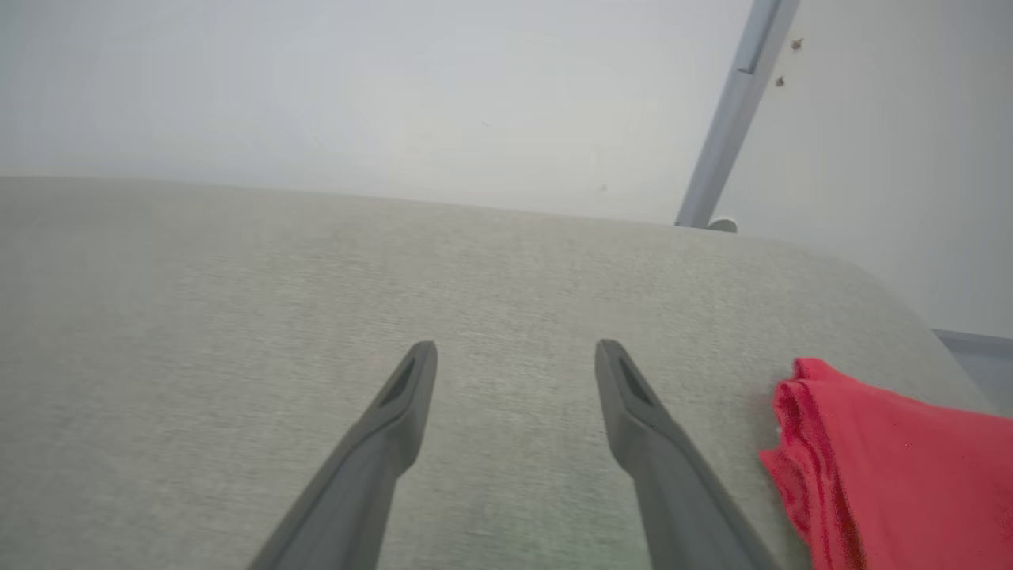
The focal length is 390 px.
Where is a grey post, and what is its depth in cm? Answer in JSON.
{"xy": [732, 112], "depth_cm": 44.1}
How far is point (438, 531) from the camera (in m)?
0.15
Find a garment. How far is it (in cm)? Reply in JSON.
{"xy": [886, 467], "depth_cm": 14.1}
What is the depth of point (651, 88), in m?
0.43
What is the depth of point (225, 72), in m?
0.44
